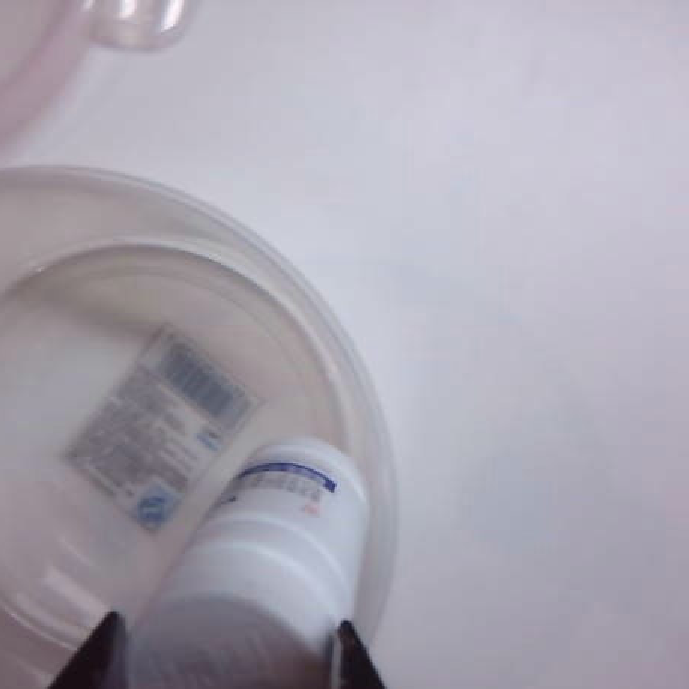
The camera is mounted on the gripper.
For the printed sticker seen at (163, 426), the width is 2.2 inches.
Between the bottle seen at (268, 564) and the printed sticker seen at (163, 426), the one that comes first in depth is the bottle.
